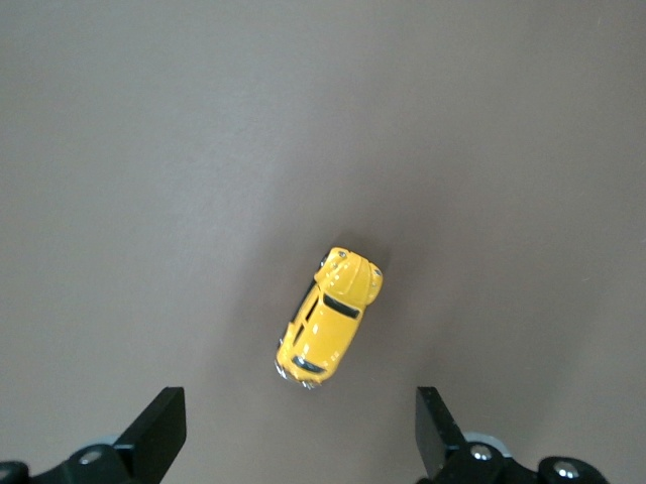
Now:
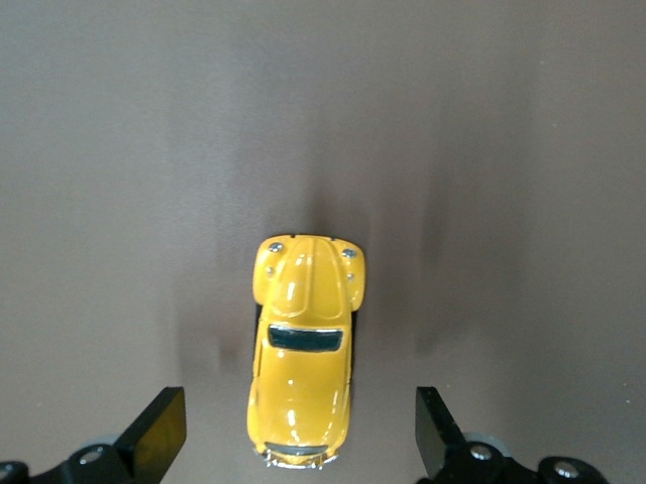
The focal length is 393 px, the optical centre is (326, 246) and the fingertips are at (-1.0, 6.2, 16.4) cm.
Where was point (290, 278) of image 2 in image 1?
[344, 273]
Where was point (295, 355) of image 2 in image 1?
[333, 313]
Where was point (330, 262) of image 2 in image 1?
[367, 273]
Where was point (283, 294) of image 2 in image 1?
[337, 280]
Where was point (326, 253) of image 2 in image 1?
[366, 268]
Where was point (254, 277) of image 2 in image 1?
[324, 265]
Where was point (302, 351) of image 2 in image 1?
[337, 312]
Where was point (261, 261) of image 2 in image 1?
[331, 258]
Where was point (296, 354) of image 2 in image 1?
[334, 312]
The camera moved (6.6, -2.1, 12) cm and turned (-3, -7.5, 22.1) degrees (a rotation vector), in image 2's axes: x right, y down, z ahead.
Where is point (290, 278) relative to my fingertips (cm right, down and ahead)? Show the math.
Match in image 1: (344, 273)
Lens distortion: small
With the camera's turn undone = (344, 273) rotated by (3, 7.5, -22.1) degrees = (400, 234)
Disparity in x = 400 - 290 = 110 px
Pixels from centre = 400 - 326 = 74 px
Depth = (focal length * move right - pixels from centre * move ahead) / disparity = (393 * 6.6 - 74 * 12) / 110 = (2593.8 - 888) / 110 = 1705.8 / 110 = 15.5 cm
Right of the camera = (x - centre x) * depth / focal length = (290 - 326) * 15.5 / 393 = -1.4 cm
Down from the camera = (y - centre y) * depth / focal length = (278 - 246) * 15.5 / 393 = 1.3 cm
From the fingertips = (right, down, depth) - fingertips = (-1.4, 1.3, 15.5) - (-1.0, 6.2, 16.4) = (-0.4, -4.9, -0.9) cm
Between the fingers? no
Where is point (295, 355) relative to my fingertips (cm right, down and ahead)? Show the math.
Match in image 1: (333, 313)
Lens distortion: small
With the camera's turn undone = (333, 313) rotated by (3, 7.5, -22.1) degrees = (404, 276)
Disparity in x = 404 - 295 = 109 px
Pixels from centre = 404 - 326 = 78 px
Depth = (focal length * move right - pixels from centre * move ahead) / disparity = (393 * 6.6 - 78 * 12) / 109 = (2593.8 - 936) / 109 = 1657.8 / 109 = 15.2 cm
Right of the camera = (x - centre x) * depth / focal length = (295 - 326) * 15.2 / 393 = -1.2 cm
Down from the camera = (y - centre y) * depth / focal length = (355 - 246) * 15.2 / 393 = 4.2 cm
From the fingertips = (right, down, depth) - fingertips = (-1.2, 4.2, 15.2) - (-1.0, 6.2, 16.4) = (-0.2, -2.0, -1.2) cm
Between the fingers? no
